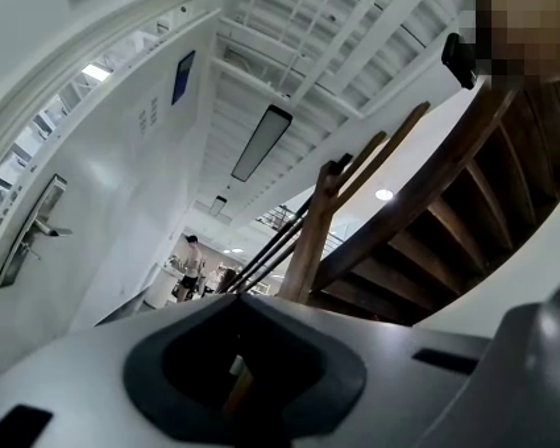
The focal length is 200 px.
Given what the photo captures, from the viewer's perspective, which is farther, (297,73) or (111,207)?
(297,73)

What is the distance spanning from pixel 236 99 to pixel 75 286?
1.930 meters

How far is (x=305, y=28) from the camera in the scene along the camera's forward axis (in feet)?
2.661

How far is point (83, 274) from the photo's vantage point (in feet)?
2.393

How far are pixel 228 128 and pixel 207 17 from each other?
1.615 metres

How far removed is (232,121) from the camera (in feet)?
6.334

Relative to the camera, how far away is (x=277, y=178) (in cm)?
265.5

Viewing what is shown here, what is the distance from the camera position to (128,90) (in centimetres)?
37.4

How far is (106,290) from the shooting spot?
4.043 feet

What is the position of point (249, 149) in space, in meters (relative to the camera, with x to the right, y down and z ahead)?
(-0.262, -0.684, 1.730)

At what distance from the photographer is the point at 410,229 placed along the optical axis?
1212 millimetres

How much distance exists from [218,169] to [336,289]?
8.045ft

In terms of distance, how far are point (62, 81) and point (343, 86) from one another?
1.312 meters

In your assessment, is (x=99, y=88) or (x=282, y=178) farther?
(x=282, y=178)

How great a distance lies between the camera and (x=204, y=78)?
1044 mm

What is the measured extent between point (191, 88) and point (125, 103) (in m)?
0.612

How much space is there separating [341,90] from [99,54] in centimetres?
122.6

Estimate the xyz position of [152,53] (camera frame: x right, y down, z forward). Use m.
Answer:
(-0.342, -0.491, 0.367)

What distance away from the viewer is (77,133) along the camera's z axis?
0.921 feet

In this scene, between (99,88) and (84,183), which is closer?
(99,88)

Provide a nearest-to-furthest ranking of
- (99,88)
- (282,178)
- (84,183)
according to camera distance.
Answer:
(99,88), (84,183), (282,178)

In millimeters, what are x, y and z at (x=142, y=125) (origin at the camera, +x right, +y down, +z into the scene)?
(-528, -387, 601)

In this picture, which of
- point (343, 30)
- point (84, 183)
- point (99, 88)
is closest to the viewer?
point (99, 88)
